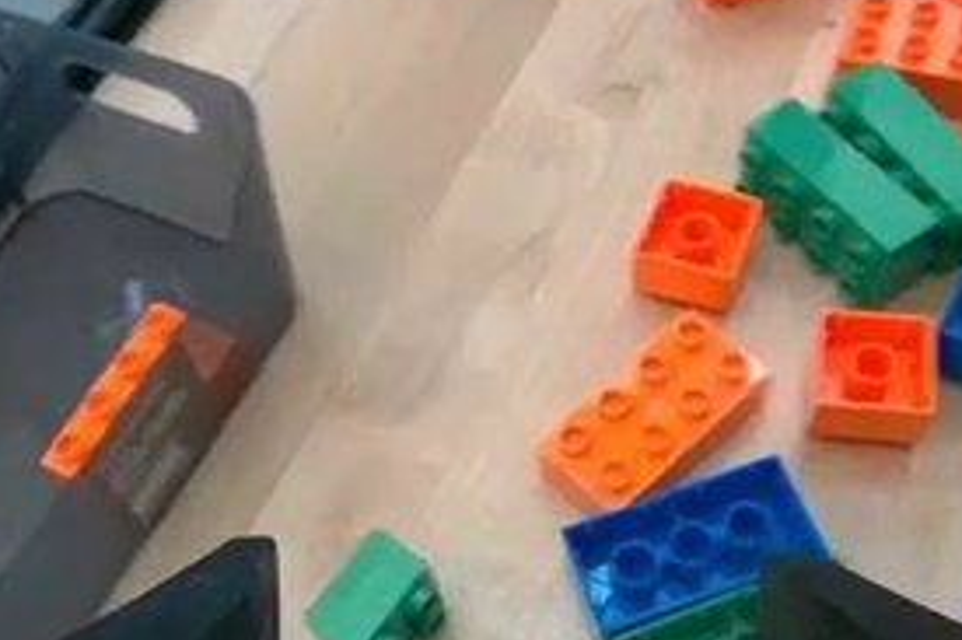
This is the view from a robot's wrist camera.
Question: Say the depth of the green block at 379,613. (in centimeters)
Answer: Close to 30.5 centimeters.

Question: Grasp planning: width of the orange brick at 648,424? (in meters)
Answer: My estimate is 0.031 meters.

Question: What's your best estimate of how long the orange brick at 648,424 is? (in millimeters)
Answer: Around 67 millimeters long.

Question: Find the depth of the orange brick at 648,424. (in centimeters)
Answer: 32.9 centimeters, roughly.

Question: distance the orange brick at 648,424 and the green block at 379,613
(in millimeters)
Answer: They're about 95 millimeters apart.

